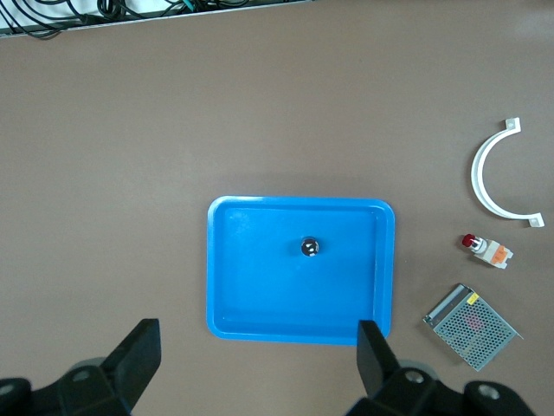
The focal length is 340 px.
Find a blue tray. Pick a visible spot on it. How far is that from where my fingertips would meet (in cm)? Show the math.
Where the fingertips would meet: pixel (258, 338), depth: about 16.4 cm
Blue tray: pixel (272, 292), depth: about 63.5 cm
Ahead = object depth - fingertip depth = 63.5 - 16.4 = 47.1 cm
Right of the fingertips: about -0.4 cm
Down from the fingertips: about 9.0 cm
Distance = sqrt(ahead^2 + right^2 + down^2) = sqrt(47.1^2 + (-0.4)^2 + 9.0^2) = 48.0 cm
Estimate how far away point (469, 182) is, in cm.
61.0
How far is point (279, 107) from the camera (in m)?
0.62
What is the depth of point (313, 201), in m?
0.59
